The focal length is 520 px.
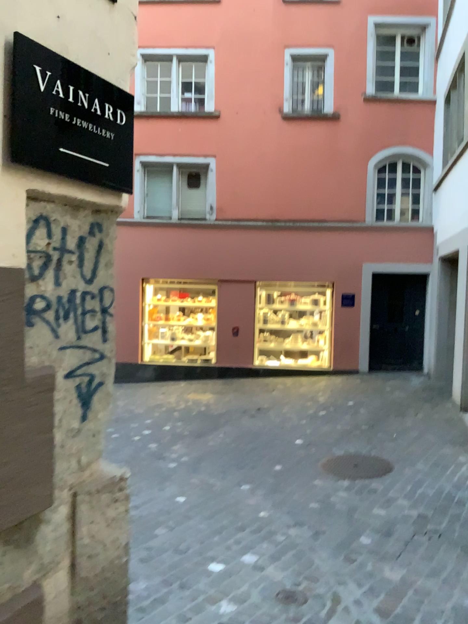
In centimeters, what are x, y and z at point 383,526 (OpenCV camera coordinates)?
(111, 164, 386)

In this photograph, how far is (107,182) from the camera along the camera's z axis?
201 cm

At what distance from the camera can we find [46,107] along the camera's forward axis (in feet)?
5.61

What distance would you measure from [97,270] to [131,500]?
2.92 m

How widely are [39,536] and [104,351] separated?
2.39 ft

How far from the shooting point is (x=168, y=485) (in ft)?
15.7

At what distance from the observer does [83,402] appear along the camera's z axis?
2.08m

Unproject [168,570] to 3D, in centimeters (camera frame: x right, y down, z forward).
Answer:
(-39, 159, 312)

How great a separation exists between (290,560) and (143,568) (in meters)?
0.92

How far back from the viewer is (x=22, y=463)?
177cm

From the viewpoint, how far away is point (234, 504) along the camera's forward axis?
428 cm

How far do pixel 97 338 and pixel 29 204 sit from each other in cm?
62

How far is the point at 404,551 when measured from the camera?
348cm

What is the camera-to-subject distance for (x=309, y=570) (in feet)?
10.5

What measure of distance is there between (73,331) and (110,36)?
116 cm

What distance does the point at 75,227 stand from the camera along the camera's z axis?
1.99 metres

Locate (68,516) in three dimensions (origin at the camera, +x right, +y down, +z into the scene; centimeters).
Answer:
(-63, 81, 200)
